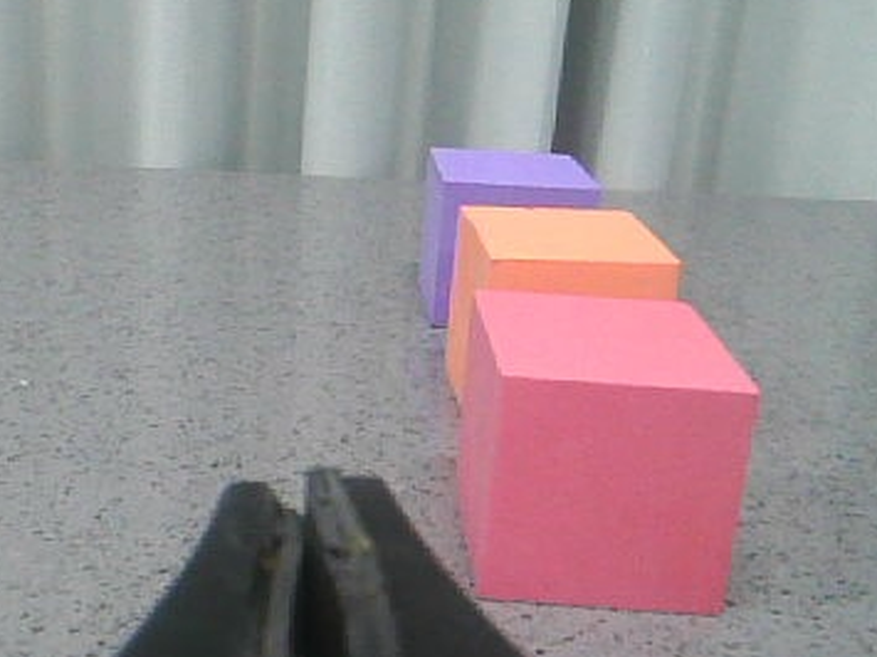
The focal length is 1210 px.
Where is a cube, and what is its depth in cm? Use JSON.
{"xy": [606, 411], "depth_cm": 28.3}
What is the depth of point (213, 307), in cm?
49.0
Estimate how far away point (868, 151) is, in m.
0.72
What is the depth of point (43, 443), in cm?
37.0
